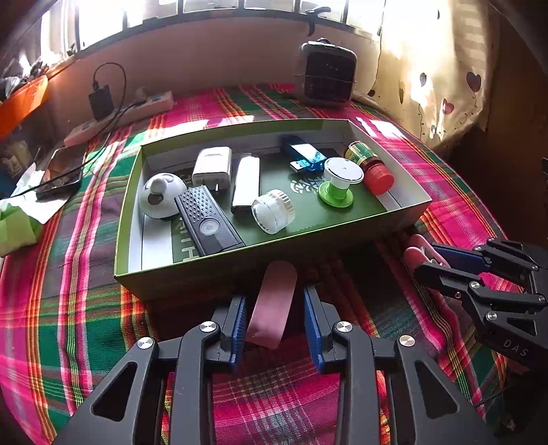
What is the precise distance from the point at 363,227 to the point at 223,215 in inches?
3.65

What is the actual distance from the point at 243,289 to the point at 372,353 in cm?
8.8

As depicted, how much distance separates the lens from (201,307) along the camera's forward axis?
119 mm

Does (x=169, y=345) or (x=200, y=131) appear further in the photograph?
(x=200, y=131)

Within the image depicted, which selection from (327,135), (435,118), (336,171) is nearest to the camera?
(336,171)

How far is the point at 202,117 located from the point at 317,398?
0.370m

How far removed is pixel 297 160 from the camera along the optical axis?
0.711ft

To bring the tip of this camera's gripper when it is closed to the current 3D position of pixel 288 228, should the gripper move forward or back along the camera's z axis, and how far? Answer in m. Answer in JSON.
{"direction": "forward", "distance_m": 0.028}

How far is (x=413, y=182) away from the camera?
16.4cm

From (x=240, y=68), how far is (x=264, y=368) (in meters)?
0.569

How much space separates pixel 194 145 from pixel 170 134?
10.1 cm

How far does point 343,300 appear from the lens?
0.424 ft

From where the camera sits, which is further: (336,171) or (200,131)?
(200,131)

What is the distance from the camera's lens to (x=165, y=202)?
14.8 centimetres

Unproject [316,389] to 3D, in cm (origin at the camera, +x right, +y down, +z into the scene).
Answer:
(2.5, 8.9, 9.4)

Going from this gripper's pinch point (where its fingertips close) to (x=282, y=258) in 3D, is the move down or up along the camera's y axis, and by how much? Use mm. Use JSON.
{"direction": "up", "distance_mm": 19}

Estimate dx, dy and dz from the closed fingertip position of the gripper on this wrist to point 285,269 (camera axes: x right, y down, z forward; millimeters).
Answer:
(7, -15, -15)

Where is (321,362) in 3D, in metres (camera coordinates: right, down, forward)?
(0.018, 0.047, 0.065)

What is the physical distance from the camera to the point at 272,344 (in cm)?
9.3

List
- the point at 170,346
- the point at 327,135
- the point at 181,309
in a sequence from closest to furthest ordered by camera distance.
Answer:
the point at 170,346 < the point at 181,309 < the point at 327,135

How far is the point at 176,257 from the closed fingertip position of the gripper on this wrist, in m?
0.070

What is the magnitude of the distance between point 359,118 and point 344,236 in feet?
1.081

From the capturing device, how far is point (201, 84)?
0.399 meters

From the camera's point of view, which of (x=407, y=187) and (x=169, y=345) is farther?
(x=407, y=187)

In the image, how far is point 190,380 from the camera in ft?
0.162

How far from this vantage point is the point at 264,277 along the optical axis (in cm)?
11.1

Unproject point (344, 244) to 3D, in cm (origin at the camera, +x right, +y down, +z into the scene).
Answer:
(5.0, 0.8, 14.2)
